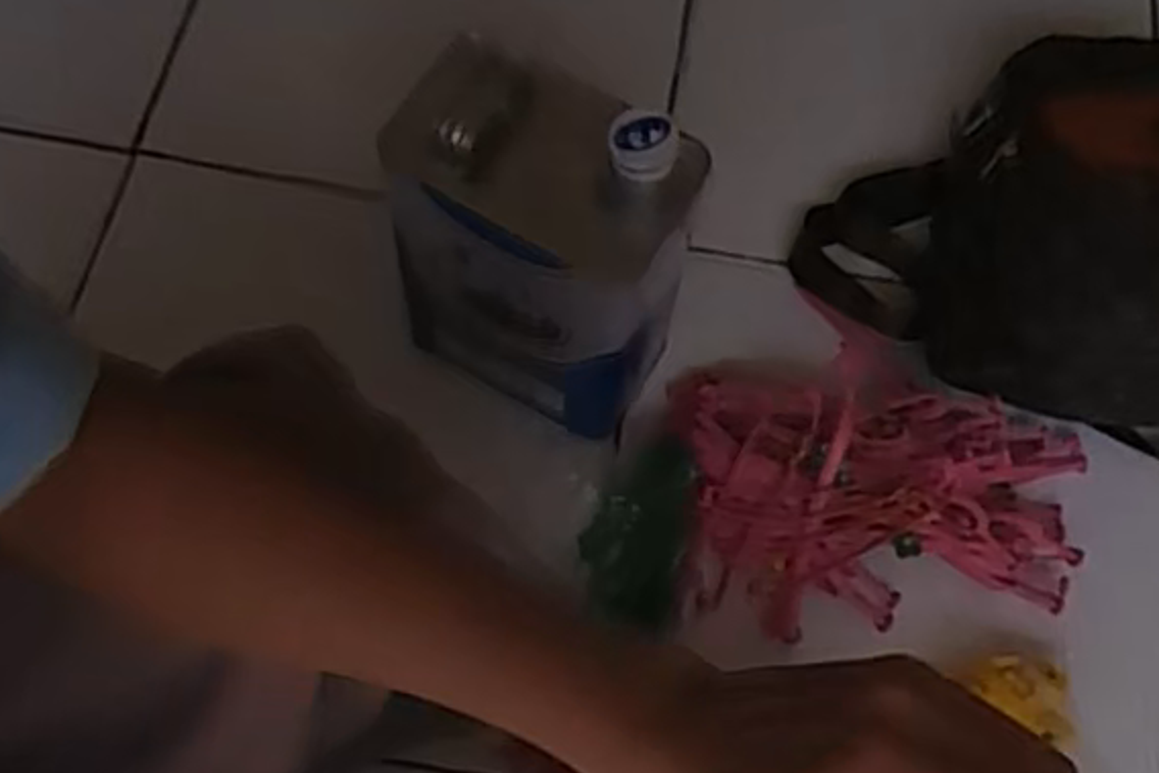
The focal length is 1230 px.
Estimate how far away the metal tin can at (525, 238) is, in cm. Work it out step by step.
Opposite edges: (377, 149), (680, 287)
True size ≈ 19.9 cm
Apparent size = √((680 − 377)² + (287 − 149)²) = 333 px
Distance = focal length × true size / apparent size = 1230 × 19.9 / 333 = 73.5 cm
